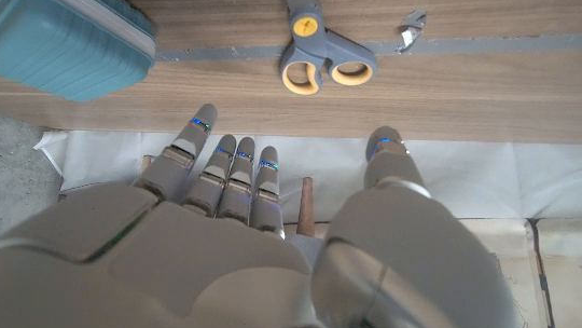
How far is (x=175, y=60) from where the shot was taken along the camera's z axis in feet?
0.76

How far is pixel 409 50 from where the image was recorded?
0.22m

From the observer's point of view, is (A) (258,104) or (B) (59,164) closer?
(A) (258,104)

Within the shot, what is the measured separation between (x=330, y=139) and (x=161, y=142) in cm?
35.3

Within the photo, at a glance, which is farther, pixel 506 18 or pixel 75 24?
pixel 506 18

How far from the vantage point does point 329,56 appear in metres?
0.20

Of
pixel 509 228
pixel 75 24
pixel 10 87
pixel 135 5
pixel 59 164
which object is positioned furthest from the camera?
pixel 59 164

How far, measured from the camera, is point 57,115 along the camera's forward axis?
39.6 cm

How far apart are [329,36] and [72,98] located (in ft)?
0.78

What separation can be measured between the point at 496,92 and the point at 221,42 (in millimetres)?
300

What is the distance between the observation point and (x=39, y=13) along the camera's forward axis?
4.63 inches

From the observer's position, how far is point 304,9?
0.512 feet

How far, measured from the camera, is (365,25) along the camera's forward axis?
187mm

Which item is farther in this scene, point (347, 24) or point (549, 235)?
point (549, 235)

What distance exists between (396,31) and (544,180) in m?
0.46

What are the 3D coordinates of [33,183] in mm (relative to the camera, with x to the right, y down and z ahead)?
(-568, 41, 472)

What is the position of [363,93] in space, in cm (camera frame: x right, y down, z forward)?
(8.5, -7.8, 29.4)

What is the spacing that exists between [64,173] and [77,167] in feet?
0.10

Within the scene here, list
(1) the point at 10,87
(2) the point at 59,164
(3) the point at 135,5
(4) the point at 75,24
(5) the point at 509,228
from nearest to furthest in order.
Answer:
(4) the point at 75,24
(3) the point at 135,5
(1) the point at 10,87
(5) the point at 509,228
(2) the point at 59,164

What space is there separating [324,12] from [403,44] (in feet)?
0.26

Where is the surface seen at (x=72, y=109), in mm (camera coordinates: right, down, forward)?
(-370, -86, 368)

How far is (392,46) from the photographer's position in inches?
8.35

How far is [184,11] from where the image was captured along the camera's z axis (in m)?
0.17
